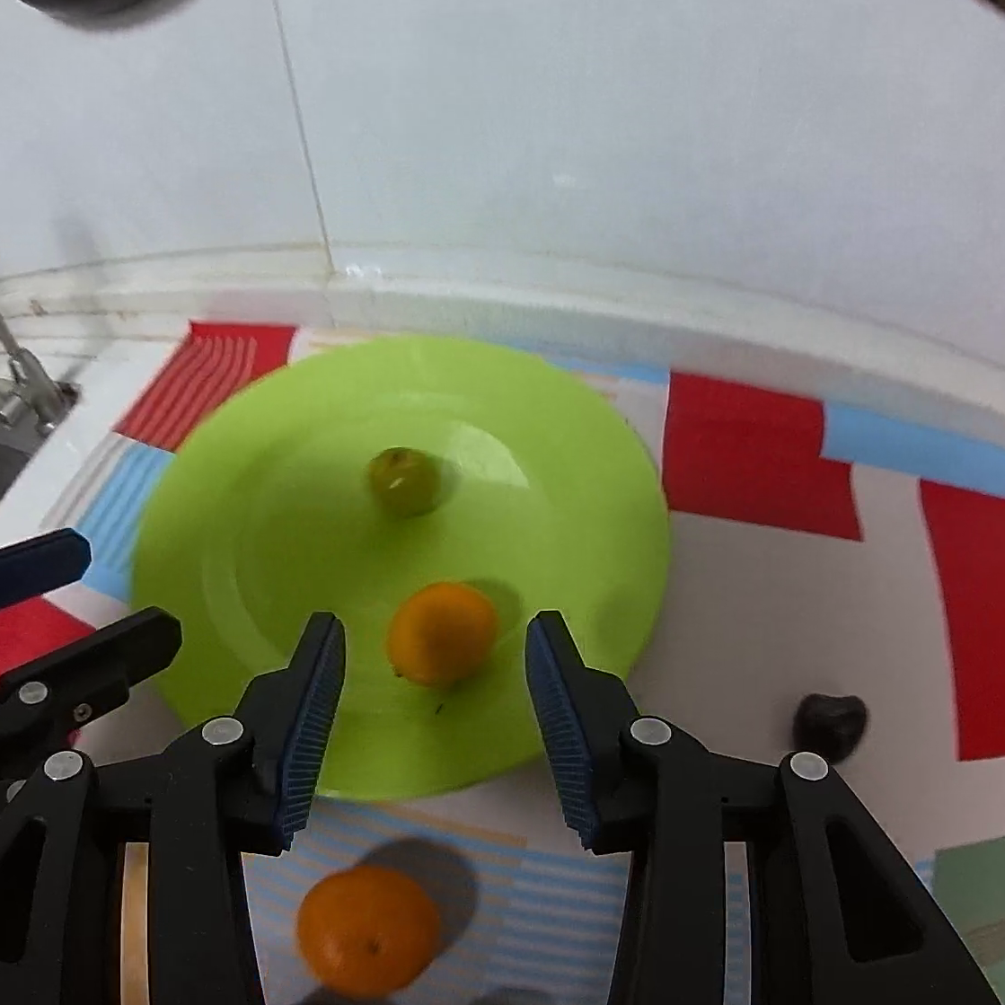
Prompt: To get to the green plate @ 264,526 in this view, which way must the orange @ 444,628 slide, left or right?
Response: left

Prompt: Is the orange @ 444,628 more than 1 centimetre wide from edge to edge?
Response: yes

